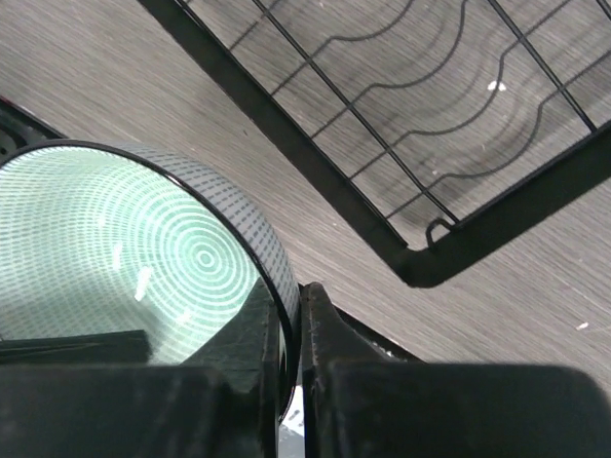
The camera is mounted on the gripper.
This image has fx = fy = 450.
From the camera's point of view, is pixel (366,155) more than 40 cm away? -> no
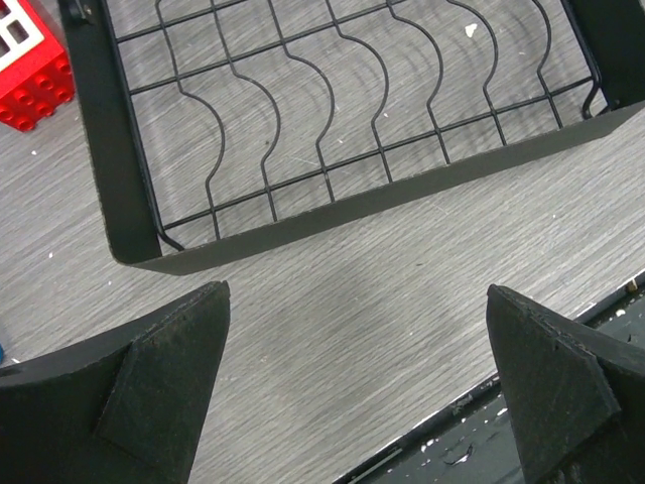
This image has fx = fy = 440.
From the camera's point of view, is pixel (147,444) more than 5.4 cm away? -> yes
